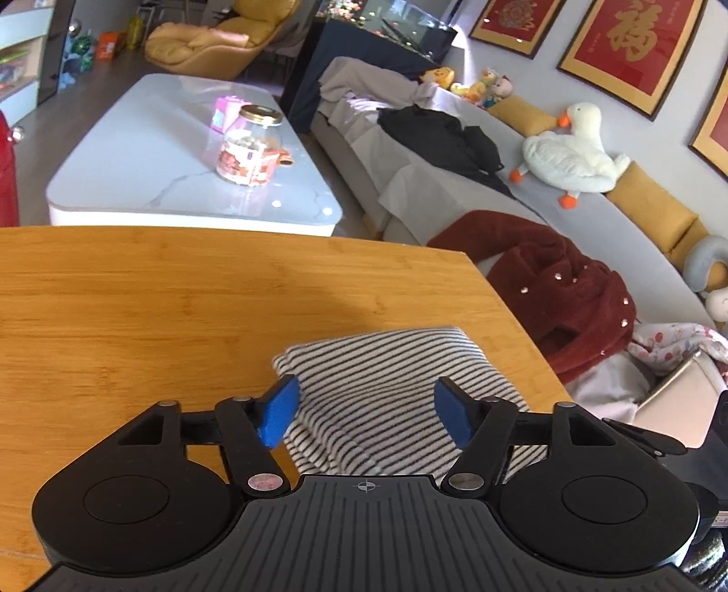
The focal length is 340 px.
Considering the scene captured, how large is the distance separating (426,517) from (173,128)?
3.040 ft

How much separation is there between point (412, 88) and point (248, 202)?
199.7cm

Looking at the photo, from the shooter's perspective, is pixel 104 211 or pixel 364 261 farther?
pixel 104 211

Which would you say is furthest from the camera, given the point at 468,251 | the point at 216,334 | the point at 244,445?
the point at 468,251

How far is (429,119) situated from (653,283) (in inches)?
44.89

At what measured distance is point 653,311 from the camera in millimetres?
927

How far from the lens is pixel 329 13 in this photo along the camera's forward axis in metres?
1.648

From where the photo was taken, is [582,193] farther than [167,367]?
Yes

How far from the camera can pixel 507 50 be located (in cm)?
166.3

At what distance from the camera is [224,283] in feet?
0.830

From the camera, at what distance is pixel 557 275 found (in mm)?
731

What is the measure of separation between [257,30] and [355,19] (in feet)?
2.212

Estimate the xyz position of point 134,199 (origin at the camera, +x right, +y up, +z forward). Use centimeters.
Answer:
(-37.5, 16.6, 44.5)

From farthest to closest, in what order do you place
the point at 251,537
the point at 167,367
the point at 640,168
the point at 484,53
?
the point at 484,53
the point at 640,168
the point at 167,367
the point at 251,537

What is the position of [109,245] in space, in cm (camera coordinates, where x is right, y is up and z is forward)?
(-21.2, 4.6, 22.2)

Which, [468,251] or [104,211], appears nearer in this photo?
[104,211]

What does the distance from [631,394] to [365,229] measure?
1209mm

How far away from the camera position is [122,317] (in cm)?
19.0

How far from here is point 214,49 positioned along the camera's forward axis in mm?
1404

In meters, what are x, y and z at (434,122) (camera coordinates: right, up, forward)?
(0.298, 0.765, 1.300)

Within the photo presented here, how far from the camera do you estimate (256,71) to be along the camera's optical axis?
11.204 feet

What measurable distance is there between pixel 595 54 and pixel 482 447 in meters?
2.133

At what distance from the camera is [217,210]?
513 millimetres
